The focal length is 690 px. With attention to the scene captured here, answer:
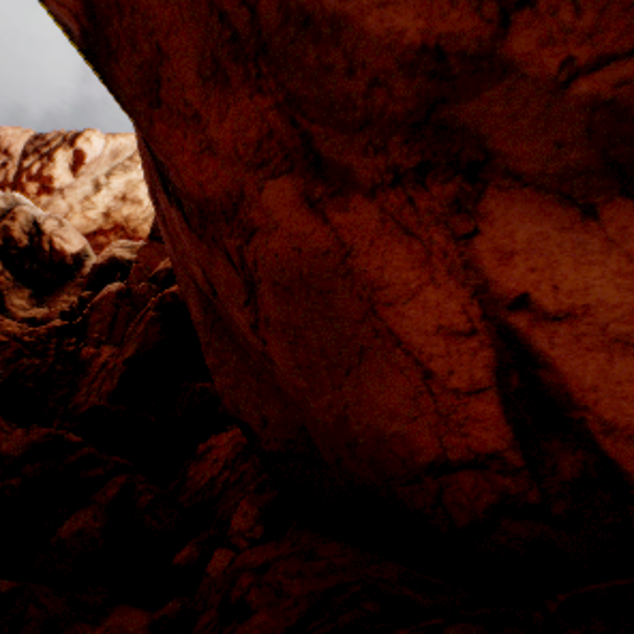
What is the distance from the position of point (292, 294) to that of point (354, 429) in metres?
2.03

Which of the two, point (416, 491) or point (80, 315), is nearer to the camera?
point (416, 491)

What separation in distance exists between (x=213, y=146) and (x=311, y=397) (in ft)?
12.4

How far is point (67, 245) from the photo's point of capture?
36991mm

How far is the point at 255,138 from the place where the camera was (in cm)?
727

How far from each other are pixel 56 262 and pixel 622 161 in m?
35.3

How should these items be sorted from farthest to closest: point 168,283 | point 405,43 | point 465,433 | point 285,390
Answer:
1. point 168,283
2. point 285,390
3. point 465,433
4. point 405,43

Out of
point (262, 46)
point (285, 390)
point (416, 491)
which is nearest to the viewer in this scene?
point (262, 46)

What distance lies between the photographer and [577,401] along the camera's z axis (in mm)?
6947

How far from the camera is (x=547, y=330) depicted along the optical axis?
6.78 metres

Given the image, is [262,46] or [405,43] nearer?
[405,43]

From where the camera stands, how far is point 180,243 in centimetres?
1139

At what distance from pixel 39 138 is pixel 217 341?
119 feet

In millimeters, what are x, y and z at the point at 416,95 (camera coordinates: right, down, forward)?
(769, -1815, 5800)

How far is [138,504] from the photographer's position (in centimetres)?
1680

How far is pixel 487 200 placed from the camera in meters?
6.45

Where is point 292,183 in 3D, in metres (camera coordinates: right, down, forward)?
(-0.31, -1.45, 7.49)

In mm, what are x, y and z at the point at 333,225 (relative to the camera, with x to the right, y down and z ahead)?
(124, -994, 7597)

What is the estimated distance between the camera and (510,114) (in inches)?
218

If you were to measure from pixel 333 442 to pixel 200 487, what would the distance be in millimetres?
9960

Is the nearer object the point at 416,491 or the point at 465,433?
the point at 465,433

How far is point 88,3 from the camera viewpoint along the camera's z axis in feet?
22.8

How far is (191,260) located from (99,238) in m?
31.6
